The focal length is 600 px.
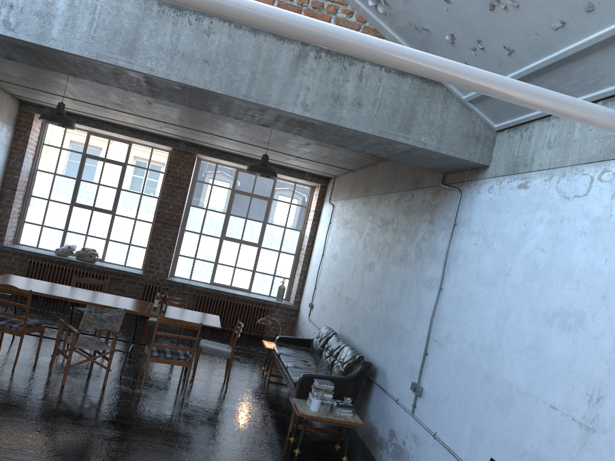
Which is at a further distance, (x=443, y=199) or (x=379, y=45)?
(x=443, y=199)

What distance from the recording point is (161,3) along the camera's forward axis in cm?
532

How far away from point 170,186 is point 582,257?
1068 centimetres

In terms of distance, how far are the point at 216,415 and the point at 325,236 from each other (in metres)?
6.12

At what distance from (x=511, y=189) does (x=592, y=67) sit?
145cm

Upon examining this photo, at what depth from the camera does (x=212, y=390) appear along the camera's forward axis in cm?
846

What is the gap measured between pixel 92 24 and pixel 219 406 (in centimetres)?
483

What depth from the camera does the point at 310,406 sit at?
695 cm

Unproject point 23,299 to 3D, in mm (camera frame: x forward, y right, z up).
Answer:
(11879, -5510, -1348)

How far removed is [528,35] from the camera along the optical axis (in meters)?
4.29

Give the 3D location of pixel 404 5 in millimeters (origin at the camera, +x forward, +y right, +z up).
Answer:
(5091, 819, 1903)

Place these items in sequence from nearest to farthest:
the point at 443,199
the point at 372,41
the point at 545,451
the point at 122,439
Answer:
the point at 372,41 < the point at 545,451 < the point at 122,439 < the point at 443,199

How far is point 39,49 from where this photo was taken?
5.35m

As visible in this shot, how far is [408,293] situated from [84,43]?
441cm

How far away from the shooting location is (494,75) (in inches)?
96.7

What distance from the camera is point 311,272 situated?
1355 cm

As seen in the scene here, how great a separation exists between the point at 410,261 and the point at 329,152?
3.48 metres

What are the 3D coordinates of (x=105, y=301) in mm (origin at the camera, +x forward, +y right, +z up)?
(8360, -2762, -980)

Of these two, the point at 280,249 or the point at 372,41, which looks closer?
the point at 372,41

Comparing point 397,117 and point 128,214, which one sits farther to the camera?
point 128,214

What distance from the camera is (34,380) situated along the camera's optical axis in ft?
23.7

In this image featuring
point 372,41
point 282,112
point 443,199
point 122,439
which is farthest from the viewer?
point 443,199

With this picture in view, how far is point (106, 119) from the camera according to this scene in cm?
1278
